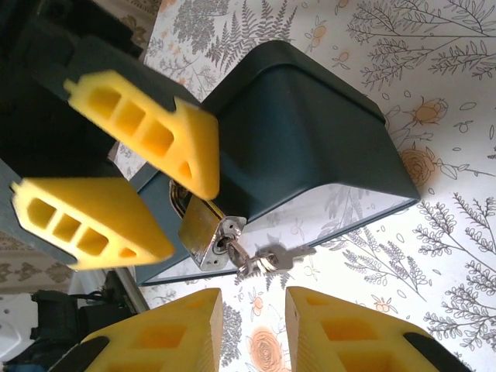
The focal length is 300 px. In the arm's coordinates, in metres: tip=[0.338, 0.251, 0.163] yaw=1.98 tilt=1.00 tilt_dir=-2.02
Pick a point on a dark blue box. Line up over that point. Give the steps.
Dark blue box: at (302, 132)
Where the gripper would land: (417, 279)
Error right in the image: about 0.006 m, ignoring height (the point only appears left of the landing spot because of the viewpoint)
Error up in the image: about 0.062 m
Image right, in the arm's axes = (cos(yaw), sin(yaw)) = (cos(1.98), sin(1.98)) = (-0.398, 0.917)
Image up, in the arm's axes = (-sin(yaw), cos(yaw)) = (-0.917, -0.398)
Move = error right * image right + error up * image up = 0.006 * (-0.398, 0.917) + 0.062 * (-0.917, -0.398) = (-0.059, -0.019) m
Goal = tip + move = (0.338, 0.251) + (-0.059, -0.019) = (0.279, 0.232) m
Length of the move = sqrt((-0.059)^2 + (-0.019)^2) = 0.062 m
Lined up to begin with (within 0.02 m)? 0.062 >= 0.02, so no
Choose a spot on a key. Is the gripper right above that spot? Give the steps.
Key: at (239, 253)
Where the gripper would land: (417, 279)
Error right in the image: about -0.030 m
Error up in the image: about 0.016 m
Image right, in the arm's axes = (cos(yaw), sin(yaw)) = (cos(1.98), sin(1.98)) = (-0.398, 0.917)
Image up, in the arm's axes = (-sin(yaw), cos(yaw)) = (-0.917, -0.398)
Move = error right * image right + error up * image up = -0.030 * (-0.398, 0.917) + 0.016 * (-0.917, -0.398) = (-0.003, -0.034) m
Goal = tip + move = (0.338, 0.251) + (-0.003, -0.034) = (0.335, 0.217) m
Length of the move = sqrt((-0.003)^2 + (-0.034)^2) = 0.034 m
Lined up (within 0.02 m)? 0.034 >= 0.02, so no
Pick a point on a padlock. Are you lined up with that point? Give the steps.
Padlock: at (203, 228)
Where the gripper would land: (417, 279)
Error right in the image: about -0.040 m
Error up in the image: about 0.027 m
Image right, in the arm's axes = (cos(yaw), sin(yaw)) = (cos(1.98), sin(1.98)) = (-0.398, 0.917)
Image up, in the arm's axes = (-sin(yaw), cos(yaw)) = (-0.917, -0.398)
Move = error right * image right + error up * image up = -0.040 * (-0.398, 0.917) + 0.027 * (-0.917, -0.398) = (-0.009, -0.047) m
Goal = tip + move = (0.338, 0.251) + (-0.009, -0.047) = (0.329, 0.204) m
Length of the move = sqrt((-0.009)^2 + (-0.047)^2) = 0.048 m
Lined up (within 0.02 m)? 0.048 >= 0.02, so no
